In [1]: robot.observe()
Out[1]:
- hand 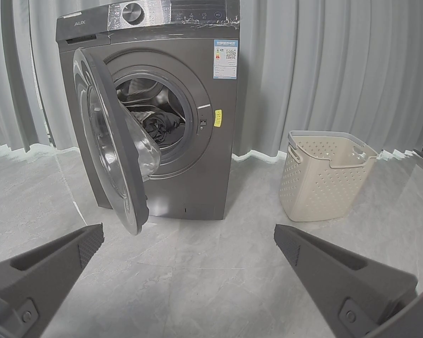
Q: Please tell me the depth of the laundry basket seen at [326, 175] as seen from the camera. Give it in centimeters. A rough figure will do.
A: I'd say 67 centimetres.
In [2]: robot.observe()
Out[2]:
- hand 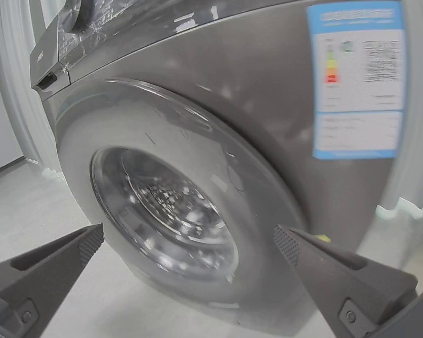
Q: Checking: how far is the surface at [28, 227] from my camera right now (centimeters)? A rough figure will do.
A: About 95 centimetres from the camera.
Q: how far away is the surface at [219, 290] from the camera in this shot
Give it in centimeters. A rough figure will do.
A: Close to 37 centimetres.
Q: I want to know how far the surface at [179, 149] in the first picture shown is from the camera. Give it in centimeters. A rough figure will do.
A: It's 61 centimetres away.
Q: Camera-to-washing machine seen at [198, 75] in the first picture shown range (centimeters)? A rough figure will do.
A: Somewhere near 47 centimetres.
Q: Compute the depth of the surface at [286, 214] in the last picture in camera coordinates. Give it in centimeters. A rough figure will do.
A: 19 centimetres or so.
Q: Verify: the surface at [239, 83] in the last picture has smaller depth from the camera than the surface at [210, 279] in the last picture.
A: Yes.
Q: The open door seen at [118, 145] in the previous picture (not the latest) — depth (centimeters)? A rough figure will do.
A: 23 centimetres or so.
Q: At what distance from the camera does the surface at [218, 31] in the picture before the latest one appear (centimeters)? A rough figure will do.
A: The depth is 40 centimetres.
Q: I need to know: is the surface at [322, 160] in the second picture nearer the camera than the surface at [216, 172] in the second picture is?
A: Yes.
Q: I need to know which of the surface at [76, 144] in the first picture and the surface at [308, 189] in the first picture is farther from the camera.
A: The surface at [76, 144] in the first picture is further.
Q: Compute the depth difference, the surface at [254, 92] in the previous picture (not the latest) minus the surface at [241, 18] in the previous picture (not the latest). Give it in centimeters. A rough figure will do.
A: 25 centimetres, approximately.
